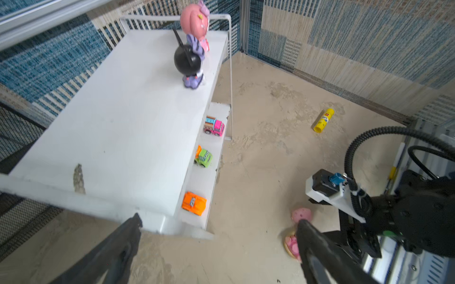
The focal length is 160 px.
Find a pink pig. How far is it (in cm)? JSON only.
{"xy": [195, 13], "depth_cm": 20.2}
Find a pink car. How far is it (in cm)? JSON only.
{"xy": [214, 126], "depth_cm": 35.5}
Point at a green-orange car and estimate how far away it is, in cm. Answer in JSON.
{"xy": [202, 159], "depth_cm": 32.2}
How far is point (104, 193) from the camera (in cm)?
15.4
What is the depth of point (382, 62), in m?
0.51
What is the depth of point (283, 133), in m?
0.55
